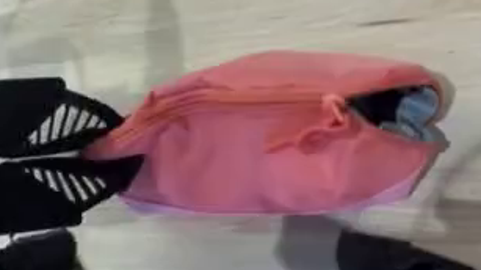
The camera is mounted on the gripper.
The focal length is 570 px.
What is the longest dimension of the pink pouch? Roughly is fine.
189 mm
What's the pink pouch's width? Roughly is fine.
92 mm
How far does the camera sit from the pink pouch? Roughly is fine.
313 mm
